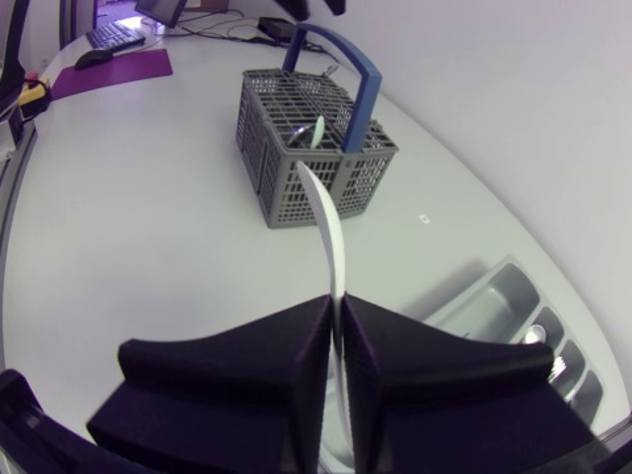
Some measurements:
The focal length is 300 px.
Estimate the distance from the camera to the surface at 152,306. 268 mm
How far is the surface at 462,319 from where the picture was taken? 344 mm
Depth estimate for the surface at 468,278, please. 397 mm
